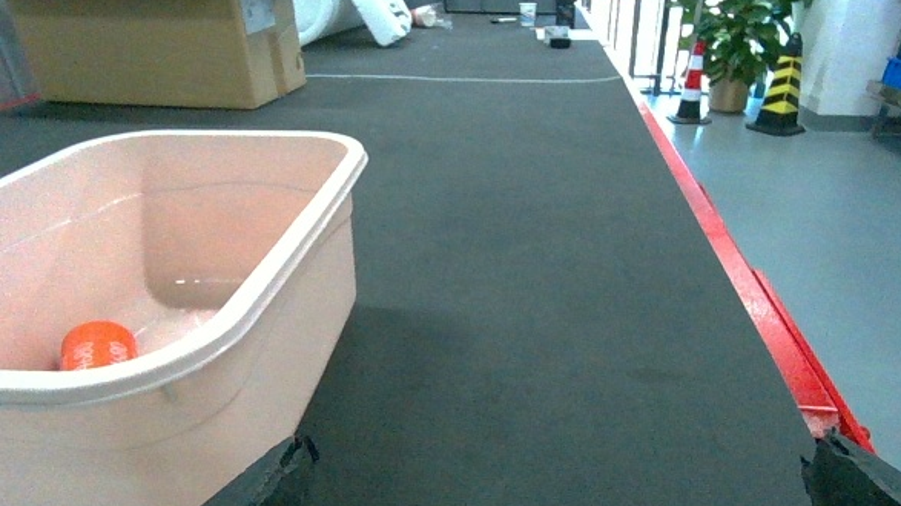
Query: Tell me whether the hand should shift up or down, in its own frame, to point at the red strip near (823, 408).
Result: Down.
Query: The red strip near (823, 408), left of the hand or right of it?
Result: Right.
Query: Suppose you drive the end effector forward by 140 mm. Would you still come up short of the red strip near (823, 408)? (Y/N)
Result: Y.
